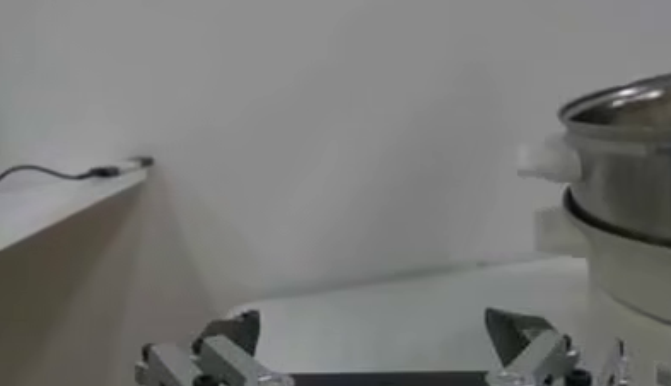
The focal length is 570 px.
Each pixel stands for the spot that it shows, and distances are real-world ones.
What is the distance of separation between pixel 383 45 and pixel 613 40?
0.889 feet

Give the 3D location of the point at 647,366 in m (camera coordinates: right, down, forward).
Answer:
(0.209, 0.116, 0.373)

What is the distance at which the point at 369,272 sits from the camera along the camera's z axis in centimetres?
77.4

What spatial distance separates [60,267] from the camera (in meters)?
0.837

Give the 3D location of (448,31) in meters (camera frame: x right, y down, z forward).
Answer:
(0.137, -0.196, 0.682)

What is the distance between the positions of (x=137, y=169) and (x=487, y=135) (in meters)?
0.453

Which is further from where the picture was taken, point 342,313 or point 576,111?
point 342,313

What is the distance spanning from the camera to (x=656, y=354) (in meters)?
0.363

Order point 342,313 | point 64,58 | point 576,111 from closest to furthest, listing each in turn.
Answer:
point 576,111 → point 342,313 → point 64,58

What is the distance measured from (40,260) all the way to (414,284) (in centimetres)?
55.1

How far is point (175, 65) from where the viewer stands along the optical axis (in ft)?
2.434

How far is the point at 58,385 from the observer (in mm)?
887

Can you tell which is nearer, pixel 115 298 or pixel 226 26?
pixel 226 26

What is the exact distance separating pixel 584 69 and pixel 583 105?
0.221 m

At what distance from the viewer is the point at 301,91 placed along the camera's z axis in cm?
72.6

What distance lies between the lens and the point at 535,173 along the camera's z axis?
16.50 inches

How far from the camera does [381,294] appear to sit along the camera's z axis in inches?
28.48

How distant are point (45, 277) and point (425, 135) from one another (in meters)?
0.599

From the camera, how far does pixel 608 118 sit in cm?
49.6

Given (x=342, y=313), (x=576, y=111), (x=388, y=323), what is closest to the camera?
(x=576, y=111)

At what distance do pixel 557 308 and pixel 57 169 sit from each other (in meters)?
0.682

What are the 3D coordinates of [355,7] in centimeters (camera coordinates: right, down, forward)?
(2.5, -22.7, 69.1)

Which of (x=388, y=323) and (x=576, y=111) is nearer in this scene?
(x=576, y=111)
